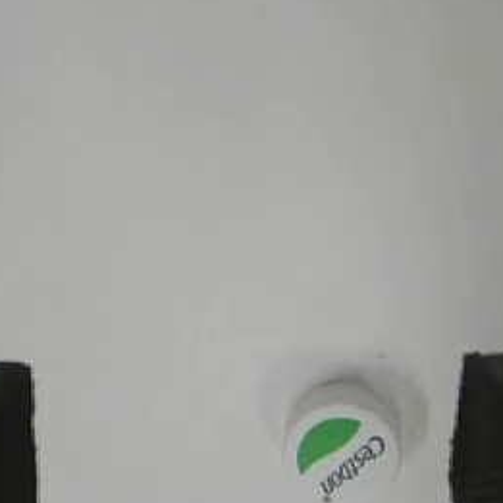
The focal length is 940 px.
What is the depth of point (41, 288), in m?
0.29
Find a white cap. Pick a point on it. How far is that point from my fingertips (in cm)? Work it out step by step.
Where the fingertips would meet: pixel (246, 430), depth: about 12.1 cm
White cap: pixel (342, 450), depth: about 25.5 cm
Forward = object depth - fingertip depth = 25.5 - 12.1 = 13.4 cm
Right of the fingertips: about 2.5 cm
Down from the fingertips: about 3.3 cm
Distance = sqrt(forward^2 + right^2 + down^2) = sqrt(13.4^2 + 2.5^2 + 3.3^2) = 14.0 cm
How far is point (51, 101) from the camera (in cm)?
27.4
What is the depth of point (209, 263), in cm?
27.6
